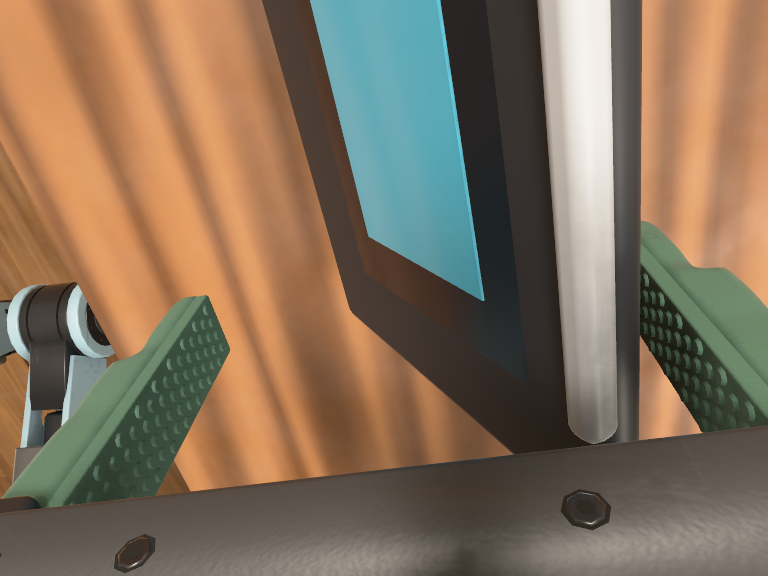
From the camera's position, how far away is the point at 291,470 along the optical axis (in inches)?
12.10

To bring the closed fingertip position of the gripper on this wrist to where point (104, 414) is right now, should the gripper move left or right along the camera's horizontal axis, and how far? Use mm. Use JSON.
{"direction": "left", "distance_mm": 63}

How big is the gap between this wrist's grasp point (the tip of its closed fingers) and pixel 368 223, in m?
0.027

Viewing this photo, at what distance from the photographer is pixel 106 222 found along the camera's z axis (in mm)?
239

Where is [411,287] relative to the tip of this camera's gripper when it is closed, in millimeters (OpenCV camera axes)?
(2, -1, 5)

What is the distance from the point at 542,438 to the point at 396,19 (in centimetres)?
9.6

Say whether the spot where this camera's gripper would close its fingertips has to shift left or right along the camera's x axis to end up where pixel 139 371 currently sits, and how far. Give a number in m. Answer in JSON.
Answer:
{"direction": "left", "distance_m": 0.062}

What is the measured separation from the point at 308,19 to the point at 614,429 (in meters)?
0.126

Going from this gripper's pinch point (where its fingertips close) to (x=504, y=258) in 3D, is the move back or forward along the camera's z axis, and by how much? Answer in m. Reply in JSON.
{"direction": "back", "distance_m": 0.043}

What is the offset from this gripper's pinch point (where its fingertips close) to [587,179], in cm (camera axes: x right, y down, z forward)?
(2.3, -1.6, -7.6)

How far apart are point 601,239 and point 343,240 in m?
0.125

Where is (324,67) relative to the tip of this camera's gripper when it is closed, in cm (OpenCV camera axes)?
(-2.2, -6.2, -0.2)

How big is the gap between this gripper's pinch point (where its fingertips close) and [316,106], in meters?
0.065

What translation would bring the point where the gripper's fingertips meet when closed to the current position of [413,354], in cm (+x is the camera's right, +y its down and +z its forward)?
(0.4, 2.1, 2.7)

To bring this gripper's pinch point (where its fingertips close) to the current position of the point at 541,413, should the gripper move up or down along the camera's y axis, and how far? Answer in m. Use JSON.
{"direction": "down", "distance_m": 0.027}

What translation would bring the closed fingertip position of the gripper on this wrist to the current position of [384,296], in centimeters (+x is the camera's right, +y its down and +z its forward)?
(-0.6, 0.2, 2.9)

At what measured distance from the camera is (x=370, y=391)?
0.277m

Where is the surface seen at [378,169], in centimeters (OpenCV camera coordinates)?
(-0.1, -3.1, 14.4)

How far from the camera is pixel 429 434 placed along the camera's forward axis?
0.948 feet

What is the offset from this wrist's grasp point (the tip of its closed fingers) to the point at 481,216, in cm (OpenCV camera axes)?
(1.4, -1.6, -4.2)
